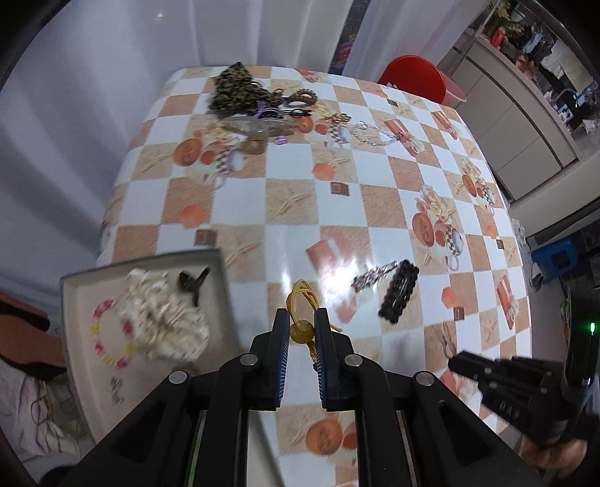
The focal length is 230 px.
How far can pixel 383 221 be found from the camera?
29.2 centimetres

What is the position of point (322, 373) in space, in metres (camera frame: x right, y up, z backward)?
(0.007, -0.040, -0.072)

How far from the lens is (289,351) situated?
0.223m

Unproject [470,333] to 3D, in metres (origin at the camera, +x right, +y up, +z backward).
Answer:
(0.254, -0.118, -0.269)

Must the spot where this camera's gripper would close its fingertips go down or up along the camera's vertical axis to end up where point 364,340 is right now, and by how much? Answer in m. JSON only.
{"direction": "down", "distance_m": 0.060}

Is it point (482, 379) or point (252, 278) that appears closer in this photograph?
point (482, 379)

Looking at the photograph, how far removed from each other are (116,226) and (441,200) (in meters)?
0.480

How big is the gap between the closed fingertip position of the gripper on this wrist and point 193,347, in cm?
12.6

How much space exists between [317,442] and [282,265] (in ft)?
0.684

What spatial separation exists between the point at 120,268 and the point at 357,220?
28.1cm

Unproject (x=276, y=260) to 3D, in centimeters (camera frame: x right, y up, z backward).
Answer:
(-2.8, -0.5, -25.0)

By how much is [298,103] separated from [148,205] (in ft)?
0.964

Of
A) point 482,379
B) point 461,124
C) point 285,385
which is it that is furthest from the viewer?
point 461,124

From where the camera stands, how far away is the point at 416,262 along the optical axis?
0.929 feet

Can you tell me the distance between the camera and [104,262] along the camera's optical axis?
0.203 m

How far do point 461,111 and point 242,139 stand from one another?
188.9 centimetres

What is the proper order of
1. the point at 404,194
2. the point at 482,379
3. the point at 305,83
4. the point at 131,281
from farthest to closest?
the point at 305,83, the point at 404,194, the point at 131,281, the point at 482,379

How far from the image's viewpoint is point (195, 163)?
265 millimetres

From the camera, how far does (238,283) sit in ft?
0.769

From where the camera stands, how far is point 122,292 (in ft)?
0.645

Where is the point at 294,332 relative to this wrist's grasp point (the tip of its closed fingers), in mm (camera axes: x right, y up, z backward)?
(-4, -9, 3)

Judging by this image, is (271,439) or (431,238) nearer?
(271,439)

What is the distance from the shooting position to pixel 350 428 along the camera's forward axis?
0.205 meters

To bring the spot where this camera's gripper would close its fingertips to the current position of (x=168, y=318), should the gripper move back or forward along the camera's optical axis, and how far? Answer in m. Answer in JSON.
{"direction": "forward", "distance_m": 0.051}

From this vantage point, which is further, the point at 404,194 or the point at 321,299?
the point at 404,194

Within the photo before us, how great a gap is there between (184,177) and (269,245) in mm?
143

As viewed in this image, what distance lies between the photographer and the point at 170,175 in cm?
25.2
